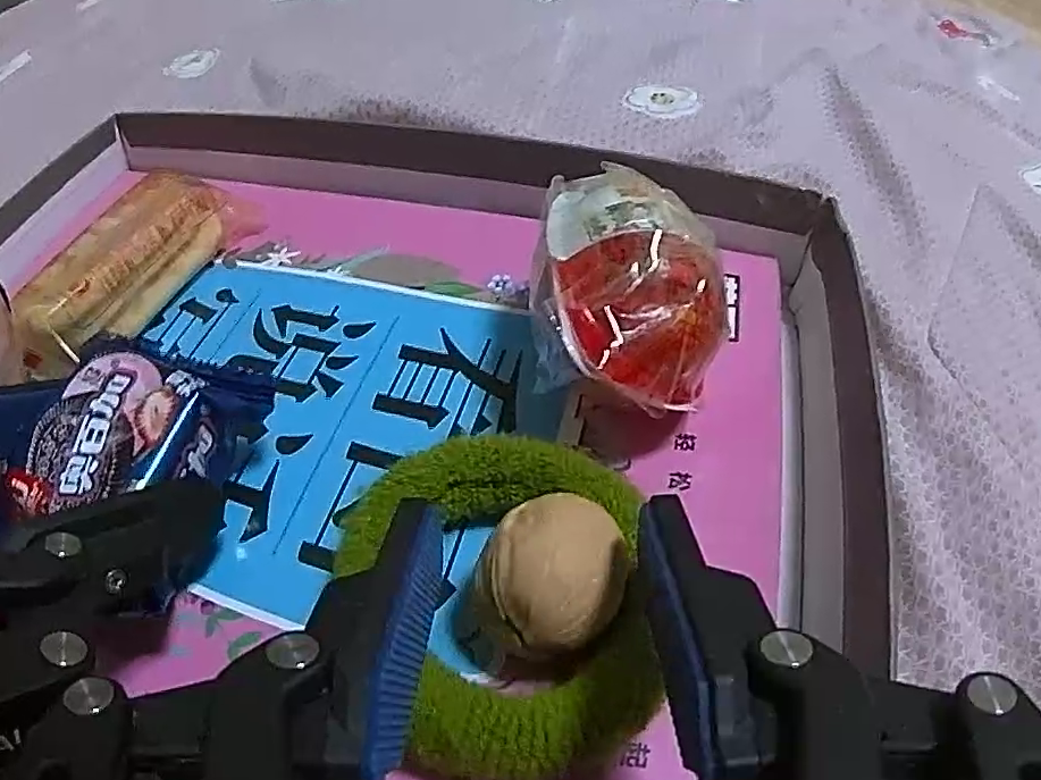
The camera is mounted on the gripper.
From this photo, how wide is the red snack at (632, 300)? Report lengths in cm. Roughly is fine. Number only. 5
